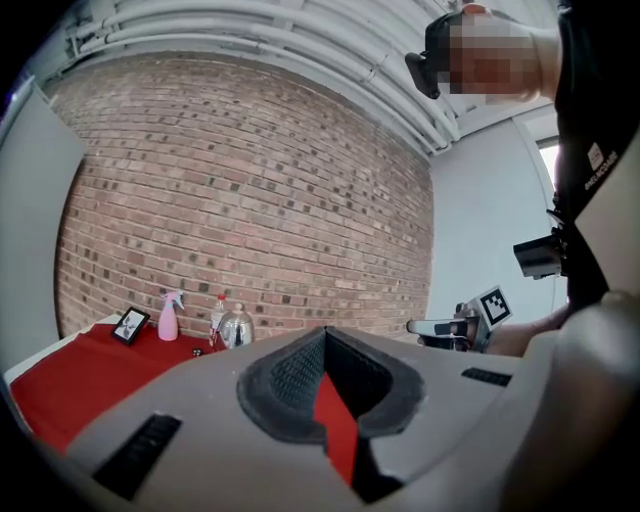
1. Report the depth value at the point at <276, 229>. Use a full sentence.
From where the picture was taken, the point at <276, 229> is about 0.709 metres away.
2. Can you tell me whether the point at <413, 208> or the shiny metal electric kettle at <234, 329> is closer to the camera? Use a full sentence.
Between the shiny metal electric kettle at <234, 329> and the point at <413, 208>, the nearer to the camera turns out to be the shiny metal electric kettle at <234, 329>.
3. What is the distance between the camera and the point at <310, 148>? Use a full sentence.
The point at <310, 148> lies at roughly 0.781 metres from the camera.
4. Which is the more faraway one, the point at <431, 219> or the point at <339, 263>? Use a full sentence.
Depth comparison of the point at <431, 219> and the point at <339, 263>: the farther is the point at <431, 219>.
